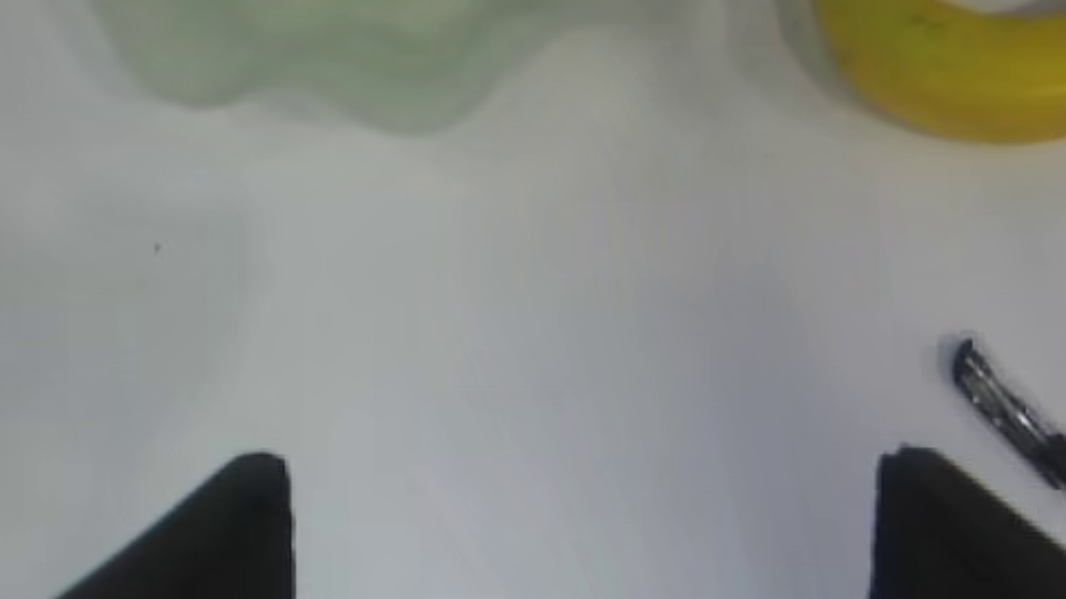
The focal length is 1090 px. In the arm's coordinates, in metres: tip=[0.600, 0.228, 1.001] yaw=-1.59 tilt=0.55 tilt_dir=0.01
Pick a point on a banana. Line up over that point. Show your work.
Banana: at (951, 70)
Where the gripper would land: (587, 487)
Error right in the picture ≈ 0.108 m
Error up in the picture ≈ 0.126 m
Picture right, in the arm's axes = (cos(yaw), sin(yaw)) = (cos(-1.59), sin(-1.59)) = (-0.019, -1.000)
Picture up, in the arm's axes = (-sin(yaw), cos(yaw)) = (1.000, -0.019)
Move = error right × picture right + error up × picture up = 0.108 × (-0.019, -1.000) + 0.126 × (1.000, -0.019) = (0.124, -0.110) m
New position = tip + move = (0.600, 0.228) + (0.124, -0.110) = (0.724, 0.118) m
Length of the move = √(0.124² + (-0.110)²) = 0.166 m
Lined up to begin with (within 0.02 m)? 0.166 ≥ 0.02, so no
